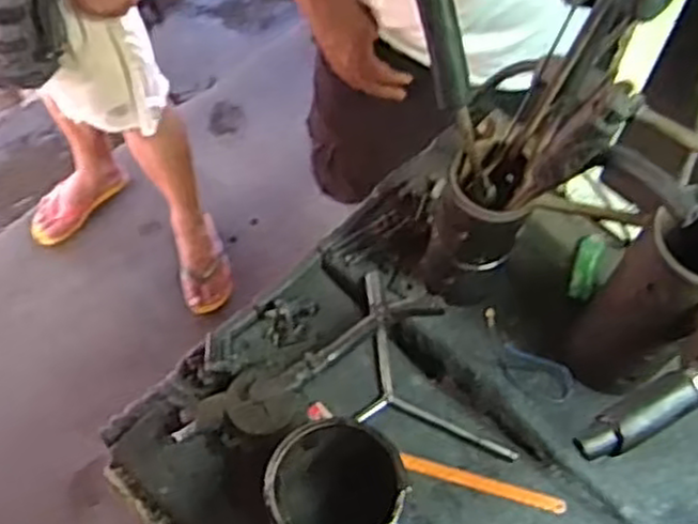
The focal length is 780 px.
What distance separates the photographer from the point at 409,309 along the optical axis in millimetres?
714

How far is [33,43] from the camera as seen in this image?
3.751ft

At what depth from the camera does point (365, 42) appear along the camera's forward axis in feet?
3.414

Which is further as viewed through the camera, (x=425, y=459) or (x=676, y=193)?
(x=425, y=459)

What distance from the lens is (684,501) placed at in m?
0.702

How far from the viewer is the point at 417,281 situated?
2.640 ft

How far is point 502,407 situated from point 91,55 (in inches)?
34.30

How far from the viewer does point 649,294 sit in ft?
1.987

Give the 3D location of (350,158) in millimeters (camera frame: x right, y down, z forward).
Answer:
(5, -174, 1363)

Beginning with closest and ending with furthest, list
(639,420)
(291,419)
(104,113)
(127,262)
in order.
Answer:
(639,420), (291,419), (104,113), (127,262)

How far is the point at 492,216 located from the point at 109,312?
4.139ft

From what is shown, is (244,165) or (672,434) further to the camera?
(244,165)

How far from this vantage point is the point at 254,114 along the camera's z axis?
6.482 feet

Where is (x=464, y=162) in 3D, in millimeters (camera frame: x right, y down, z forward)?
(101, -85, 680)

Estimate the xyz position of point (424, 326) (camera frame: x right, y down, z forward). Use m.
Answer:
(0.078, 0.067, 0.788)

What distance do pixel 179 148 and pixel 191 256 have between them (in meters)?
0.254

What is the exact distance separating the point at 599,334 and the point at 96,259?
4.563ft

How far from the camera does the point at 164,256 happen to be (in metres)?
1.784

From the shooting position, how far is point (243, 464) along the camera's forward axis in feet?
2.329

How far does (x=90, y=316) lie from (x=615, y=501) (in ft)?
4.296

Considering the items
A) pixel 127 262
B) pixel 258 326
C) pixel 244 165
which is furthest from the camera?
pixel 244 165

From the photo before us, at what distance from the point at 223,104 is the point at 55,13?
2.837ft

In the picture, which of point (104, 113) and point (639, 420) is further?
point (104, 113)
